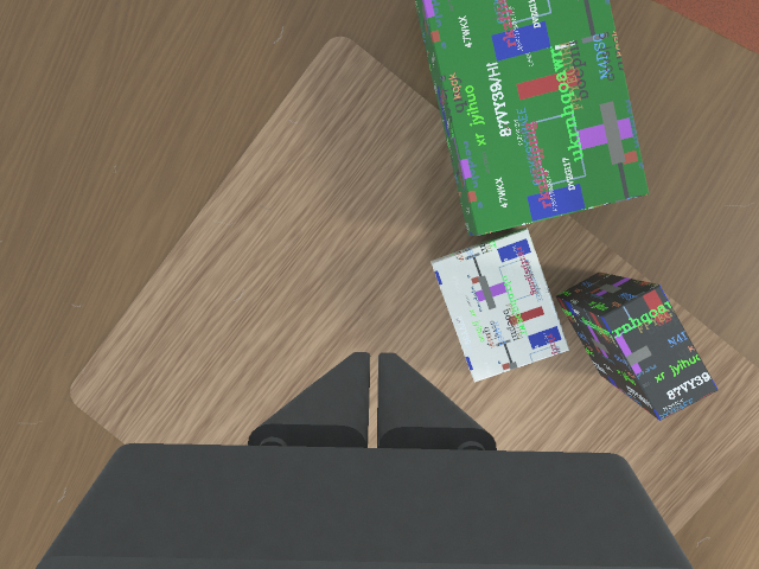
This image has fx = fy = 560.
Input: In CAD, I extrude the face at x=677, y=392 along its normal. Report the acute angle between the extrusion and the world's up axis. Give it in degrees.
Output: Roughly 0 deg
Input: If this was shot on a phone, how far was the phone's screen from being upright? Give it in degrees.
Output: Roughly 84 deg
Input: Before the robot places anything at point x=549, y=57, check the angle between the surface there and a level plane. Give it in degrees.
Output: Roughly 0 deg
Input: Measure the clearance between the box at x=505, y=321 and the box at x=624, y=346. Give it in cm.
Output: Roughly 0.7 cm
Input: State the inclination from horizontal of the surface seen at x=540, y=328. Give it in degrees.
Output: Roughly 0 deg
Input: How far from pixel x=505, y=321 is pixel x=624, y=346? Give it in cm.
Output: Roughly 9.1 cm
